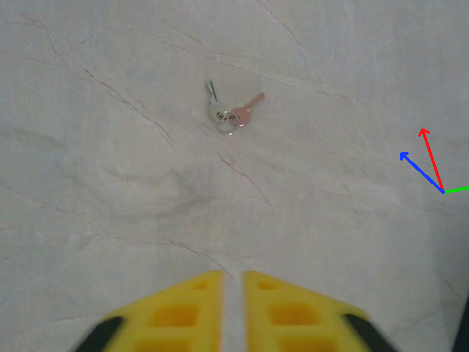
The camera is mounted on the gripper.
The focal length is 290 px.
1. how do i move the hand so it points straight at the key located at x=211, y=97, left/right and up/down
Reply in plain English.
You'd go 13 millimetres left and 36 millimetres up.
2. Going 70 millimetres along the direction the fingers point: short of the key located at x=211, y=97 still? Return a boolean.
True
